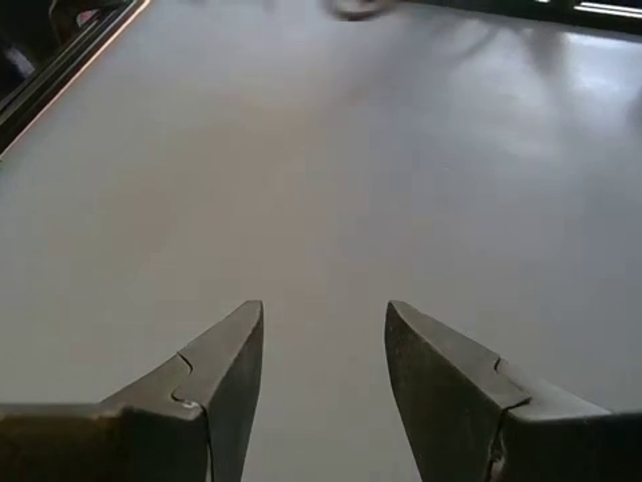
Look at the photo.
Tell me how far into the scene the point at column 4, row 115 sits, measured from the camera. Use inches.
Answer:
14.4 inches
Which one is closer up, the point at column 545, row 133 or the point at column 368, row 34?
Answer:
The point at column 545, row 133
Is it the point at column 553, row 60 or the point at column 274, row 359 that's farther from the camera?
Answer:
The point at column 553, row 60
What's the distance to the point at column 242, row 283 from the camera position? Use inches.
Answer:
11.9 inches
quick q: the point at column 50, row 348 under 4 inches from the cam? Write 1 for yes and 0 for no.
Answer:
0
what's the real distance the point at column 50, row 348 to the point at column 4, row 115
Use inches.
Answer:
9.3 inches
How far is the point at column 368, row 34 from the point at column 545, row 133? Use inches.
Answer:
8.8 inches
